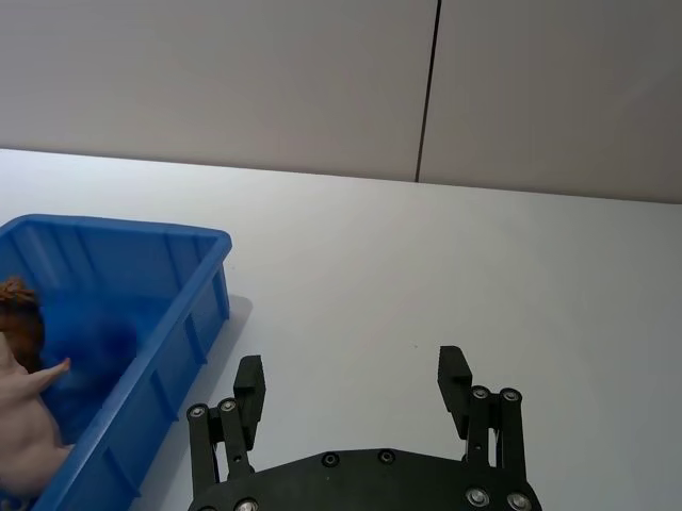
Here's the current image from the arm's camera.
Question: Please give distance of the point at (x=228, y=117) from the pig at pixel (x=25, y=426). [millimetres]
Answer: 422 mm

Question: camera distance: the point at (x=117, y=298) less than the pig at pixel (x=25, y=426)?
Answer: no

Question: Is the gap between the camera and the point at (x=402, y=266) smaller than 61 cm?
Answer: yes

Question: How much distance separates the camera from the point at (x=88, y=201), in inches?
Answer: 19.2 in

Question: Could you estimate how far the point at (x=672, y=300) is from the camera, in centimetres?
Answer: 36.5 cm

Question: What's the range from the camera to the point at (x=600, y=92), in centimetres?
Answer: 45.4 cm

